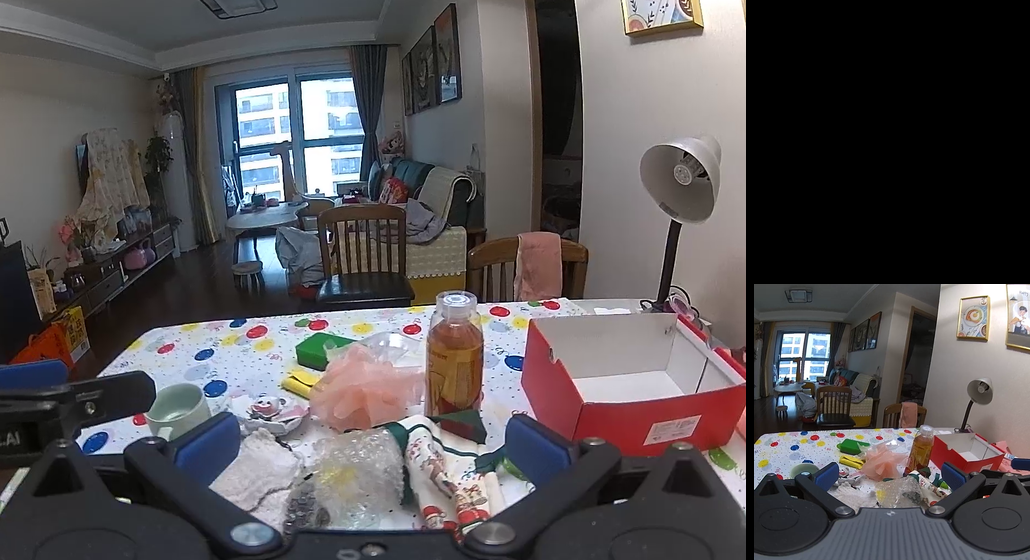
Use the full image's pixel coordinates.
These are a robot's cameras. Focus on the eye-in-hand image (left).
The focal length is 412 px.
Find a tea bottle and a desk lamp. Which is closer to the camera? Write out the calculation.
Tea bottle: at (456, 357), depth ≈ 42.6 cm
Desk lamp: at (681, 188), depth ≈ 48.9 cm
Comparison: 42.6 < 48.9
Closer: tea bottle
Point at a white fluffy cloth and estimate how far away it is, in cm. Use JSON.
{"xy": [259, 472], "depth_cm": 42.1}
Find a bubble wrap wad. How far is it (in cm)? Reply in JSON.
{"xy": [352, 472], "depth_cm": 37.1}
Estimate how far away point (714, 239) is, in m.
0.668
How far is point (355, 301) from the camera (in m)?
1.799
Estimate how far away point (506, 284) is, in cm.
132.4
